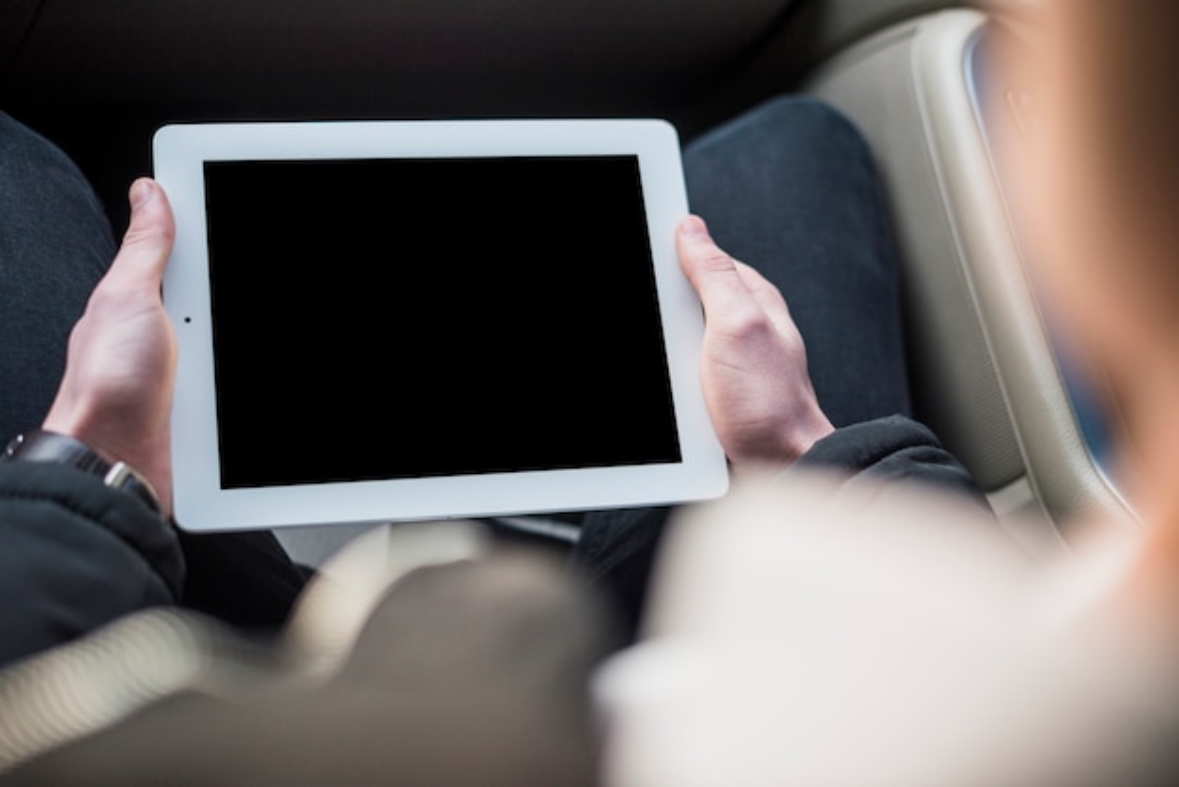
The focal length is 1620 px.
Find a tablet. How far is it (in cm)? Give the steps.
Position in the image: (432, 319)
Edge pixels: (166, 307), (697, 330)
Apparent size = sqrt((697 - 166)^2 + (330 - 307)^2) = 531 px
Actual size ≈ 23.8 cm
Depth = focal length * actual size / apparent size = 1620 * 23.8 / 531 = 72.6 cm
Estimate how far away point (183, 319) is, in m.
0.698
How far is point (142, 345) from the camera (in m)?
0.674
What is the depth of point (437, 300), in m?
0.726
